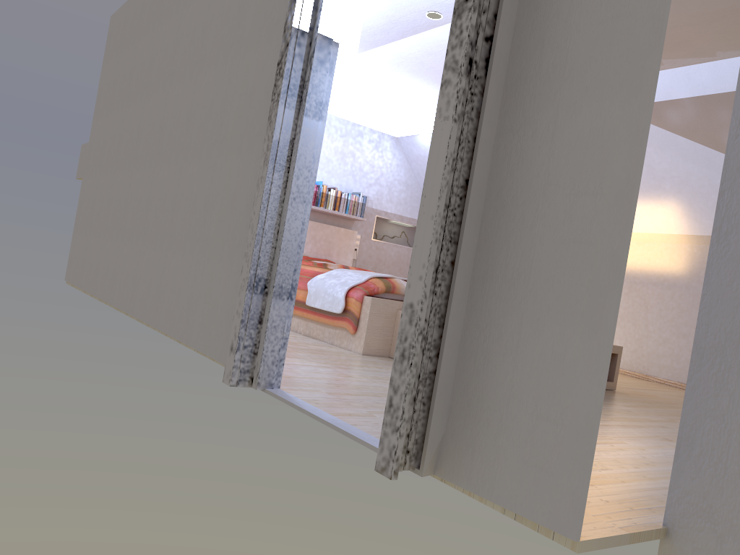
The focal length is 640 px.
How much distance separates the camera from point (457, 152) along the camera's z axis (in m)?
1.63

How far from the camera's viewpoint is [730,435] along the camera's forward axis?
4.68 feet

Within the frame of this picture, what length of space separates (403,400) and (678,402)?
351 centimetres

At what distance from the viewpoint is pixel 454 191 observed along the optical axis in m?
1.63

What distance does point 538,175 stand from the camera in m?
1.52

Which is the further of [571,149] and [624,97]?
[571,149]

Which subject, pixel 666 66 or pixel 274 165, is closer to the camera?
pixel 274 165

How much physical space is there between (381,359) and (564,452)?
8.33ft

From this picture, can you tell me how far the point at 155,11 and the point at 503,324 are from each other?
402 cm

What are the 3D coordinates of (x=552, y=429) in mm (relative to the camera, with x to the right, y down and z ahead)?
(395, 329, 1386)

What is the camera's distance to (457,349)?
5.40 feet

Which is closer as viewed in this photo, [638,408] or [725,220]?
[725,220]

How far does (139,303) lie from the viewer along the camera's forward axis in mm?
3858

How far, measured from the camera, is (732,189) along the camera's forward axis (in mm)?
1498

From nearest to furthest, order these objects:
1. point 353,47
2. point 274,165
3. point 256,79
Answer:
point 274,165, point 353,47, point 256,79

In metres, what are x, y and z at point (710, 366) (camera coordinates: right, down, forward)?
(0.79, 0.21, 1.48)

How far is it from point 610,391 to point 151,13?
4155mm

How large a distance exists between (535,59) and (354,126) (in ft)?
19.3

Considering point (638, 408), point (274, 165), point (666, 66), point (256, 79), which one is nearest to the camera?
point (274, 165)

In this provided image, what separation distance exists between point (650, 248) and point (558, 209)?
487 centimetres

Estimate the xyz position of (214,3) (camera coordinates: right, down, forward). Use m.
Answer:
(-0.86, -1.51, 3.54)

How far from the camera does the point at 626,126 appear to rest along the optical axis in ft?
4.41

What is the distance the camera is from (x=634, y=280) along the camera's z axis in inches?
233
